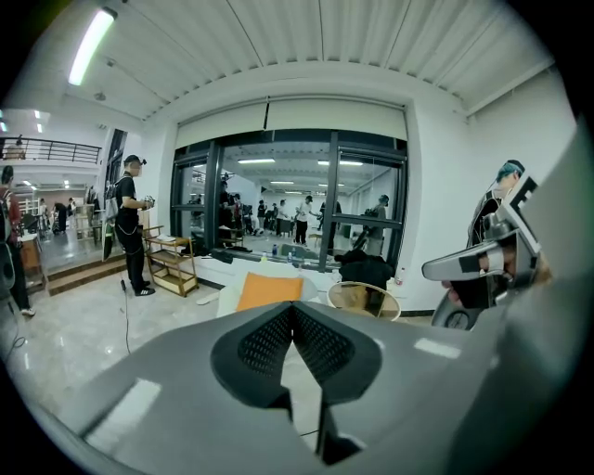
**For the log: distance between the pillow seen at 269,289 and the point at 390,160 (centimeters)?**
The distance is about 191 cm.

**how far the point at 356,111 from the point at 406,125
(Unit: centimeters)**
Around 65 cm, point to point.

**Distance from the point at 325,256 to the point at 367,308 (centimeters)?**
The distance is about 73 cm.

